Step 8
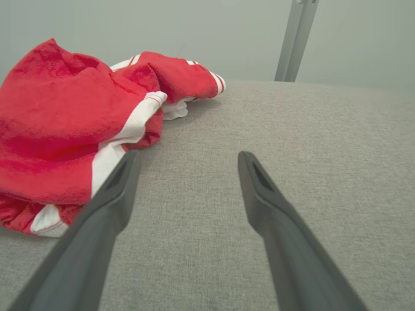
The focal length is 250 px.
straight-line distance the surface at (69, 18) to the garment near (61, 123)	0.579 m.
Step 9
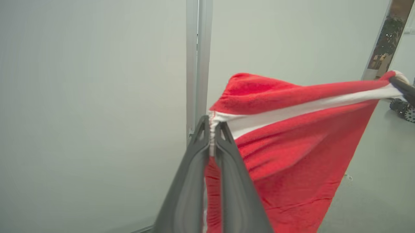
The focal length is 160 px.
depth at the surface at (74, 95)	0.307 m.
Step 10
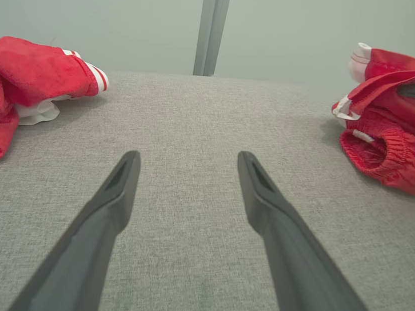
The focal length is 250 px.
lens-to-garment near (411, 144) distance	0.232 m.
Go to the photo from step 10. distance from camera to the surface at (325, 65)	0.718 m.
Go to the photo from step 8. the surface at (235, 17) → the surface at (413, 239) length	0.609 m.
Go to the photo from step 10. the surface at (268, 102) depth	0.349 m.
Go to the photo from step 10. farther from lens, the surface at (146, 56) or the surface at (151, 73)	The surface at (146, 56).
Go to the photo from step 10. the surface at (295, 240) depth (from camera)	0.074 m.
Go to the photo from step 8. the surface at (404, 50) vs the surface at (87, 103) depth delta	0.547 m.
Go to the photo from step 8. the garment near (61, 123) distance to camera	0.176 m.
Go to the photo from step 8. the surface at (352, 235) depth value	0.200 m.
